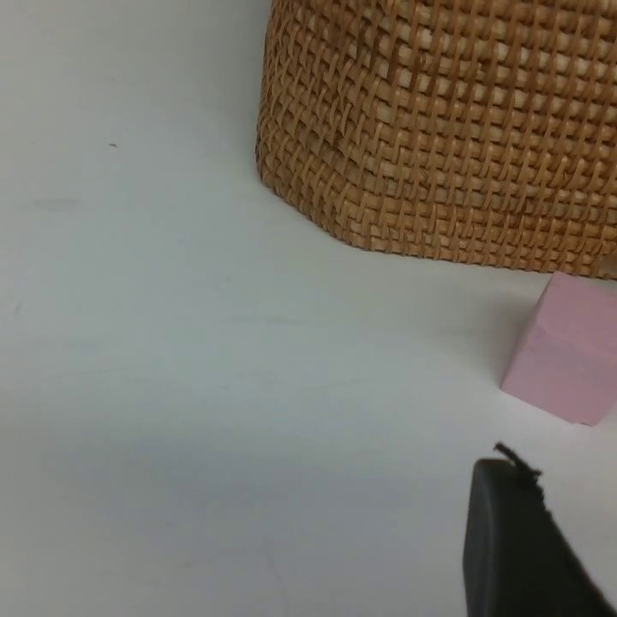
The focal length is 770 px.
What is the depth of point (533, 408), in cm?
26.5
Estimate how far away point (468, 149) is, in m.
0.28
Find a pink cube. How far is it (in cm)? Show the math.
Position in the image: (574, 348)
Edges: (549, 412), (608, 290)
Size in pixels = √((608 - 549)² + (412 - 290)²) = 136 px
Physical size ≈ 4.6 cm
Distance = focal length × physical size / size in pixels = 770 × 4.6 / 136 = 26.0 cm
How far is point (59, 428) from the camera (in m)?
0.23
